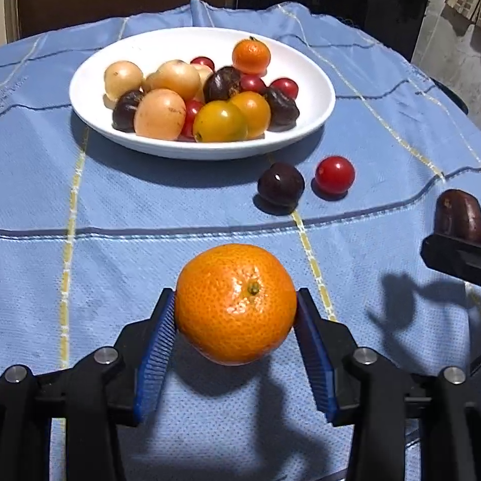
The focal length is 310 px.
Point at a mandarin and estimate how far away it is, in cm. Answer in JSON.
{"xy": [234, 296], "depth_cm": 9.9}
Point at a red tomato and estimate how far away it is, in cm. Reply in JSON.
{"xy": [335, 170], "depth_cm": 22.0}
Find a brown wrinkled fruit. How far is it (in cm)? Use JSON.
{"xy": [459, 216], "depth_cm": 12.1}
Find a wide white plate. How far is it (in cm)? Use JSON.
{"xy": [147, 49], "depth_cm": 32.9}
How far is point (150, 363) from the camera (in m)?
0.078
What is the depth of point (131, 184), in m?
0.219
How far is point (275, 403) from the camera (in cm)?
14.2
